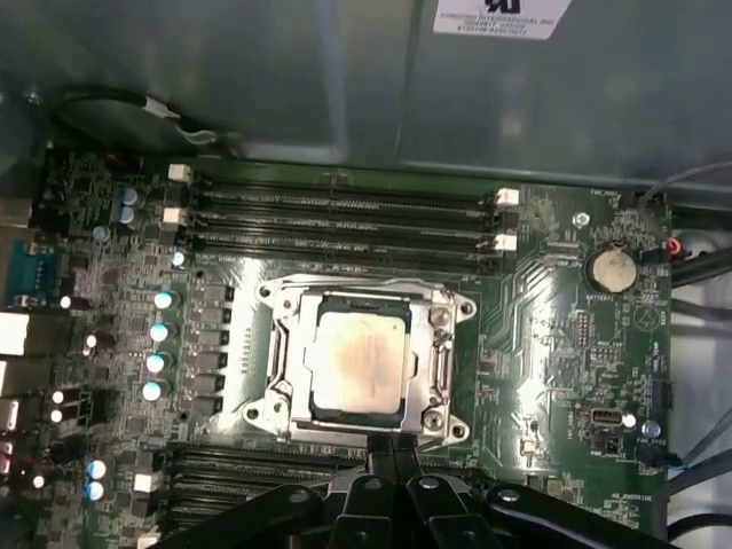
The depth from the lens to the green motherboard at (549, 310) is 21.2 centimetres.
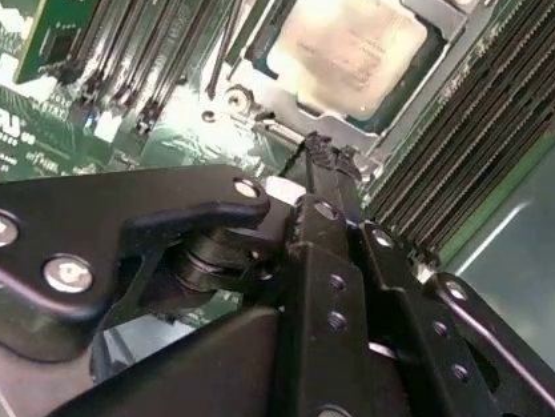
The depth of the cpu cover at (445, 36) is 17.3 centimetres.
